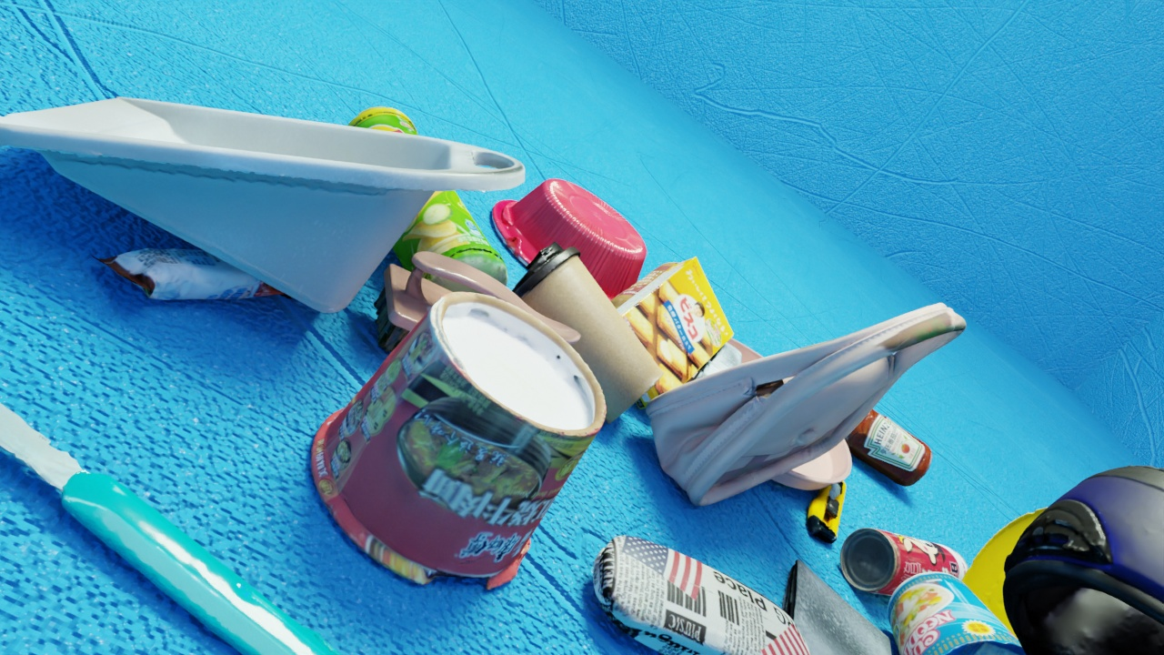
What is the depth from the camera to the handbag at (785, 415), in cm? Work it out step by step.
Edge pixels: (658, 458), (965, 325)
True size parallel to the image plane ≈ 25.7 cm
Size in pixels = √((965 − 658)² + (458 − 325)²) = 335 px
Focal length ≈ 830 px
Distance = focal length × true size ÷ size in pixels = 830 × 25.7 ÷ 335 = 63.7 cm
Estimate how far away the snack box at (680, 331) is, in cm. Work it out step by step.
Edge pixels: (643, 278), (692, 379)
True size parallel to the image plane ≈ 10.3 cm
Size in pixels = √((692 − 643)² + (379 − 278)²) = 112 px
Distance = focal length × true size ÷ size in pixels = 830 × 10.3 ÷ 112 = 76.3 cm
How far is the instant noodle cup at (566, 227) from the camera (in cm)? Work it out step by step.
Edge pixels: (495, 204), (643, 263)
True size parallel to the image plane ≈ 17.1 cm
Size in pixels = √((643 − 495)² + (263 − 204)²) = 159 px
Distance = focal length × true size ÷ size in pixels = 830 × 17.1 ÷ 159 = 89.3 cm
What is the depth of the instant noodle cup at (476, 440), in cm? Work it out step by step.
Edge pixels: (527, 311), (379, 562)
True size parallel to the image plane ≈ 15.9 cm
Size in pixels = √((527 − 379)² + (562 − 311)²) = 291 px
Distance = focal length × true size ÷ size in pixels = 830 × 15.9 ÷ 291 = 45.4 cm
